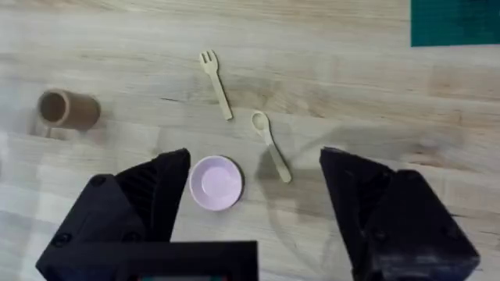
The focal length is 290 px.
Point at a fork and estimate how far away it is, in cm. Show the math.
Position in the image: (211, 66)
Endpoints: (204, 51), (231, 118)
Size in pixels = sqrt((231 - 204)**2 + (118 - 51)**2) = 72 px
Real size ~ 11.3 cm
Depth = focal length * real size / size in pixels = 290 * 11.3 / 72 = 45.5 cm
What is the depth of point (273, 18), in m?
0.424
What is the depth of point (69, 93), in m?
0.429
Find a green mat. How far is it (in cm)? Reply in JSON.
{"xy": [455, 22], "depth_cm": 37.5}
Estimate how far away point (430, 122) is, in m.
0.374
